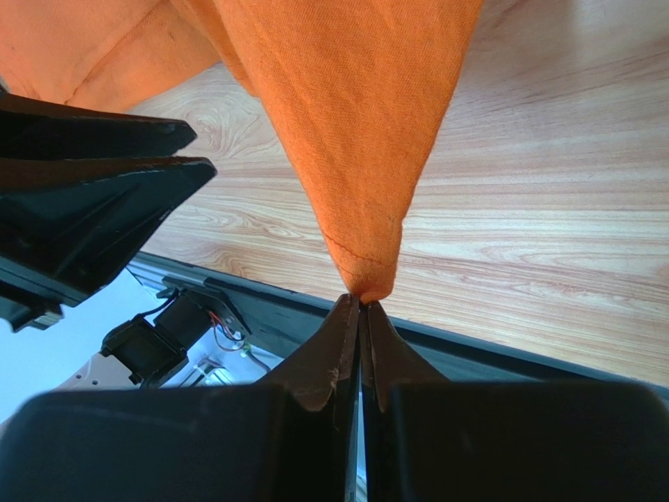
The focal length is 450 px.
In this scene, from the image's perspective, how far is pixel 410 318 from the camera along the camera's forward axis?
1.029ft

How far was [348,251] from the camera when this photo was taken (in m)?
0.136

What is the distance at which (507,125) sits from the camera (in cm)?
16.2

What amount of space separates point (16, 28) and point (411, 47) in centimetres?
38.9

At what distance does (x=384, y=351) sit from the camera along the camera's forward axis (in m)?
0.092

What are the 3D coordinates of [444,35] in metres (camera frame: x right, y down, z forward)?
(0.033, -0.064, 0.131)

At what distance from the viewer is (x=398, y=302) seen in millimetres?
308

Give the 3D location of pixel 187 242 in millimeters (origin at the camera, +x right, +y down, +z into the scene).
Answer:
(-165, -10, 521)

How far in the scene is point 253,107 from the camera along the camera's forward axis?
0.847 ft

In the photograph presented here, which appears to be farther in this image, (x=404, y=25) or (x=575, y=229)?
(x=575, y=229)

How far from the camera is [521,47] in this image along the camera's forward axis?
14.0 centimetres

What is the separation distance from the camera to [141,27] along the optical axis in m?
0.260

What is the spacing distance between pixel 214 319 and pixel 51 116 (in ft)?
1.508

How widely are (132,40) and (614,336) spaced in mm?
310

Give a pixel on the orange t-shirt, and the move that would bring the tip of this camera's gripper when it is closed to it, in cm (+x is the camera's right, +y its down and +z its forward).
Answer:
(362, 126), offset (-0.1, -5.2, -2.3)

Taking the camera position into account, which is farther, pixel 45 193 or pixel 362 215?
pixel 45 193

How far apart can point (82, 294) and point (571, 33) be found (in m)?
0.208

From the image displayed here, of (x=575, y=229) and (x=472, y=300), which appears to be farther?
(x=472, y=300)
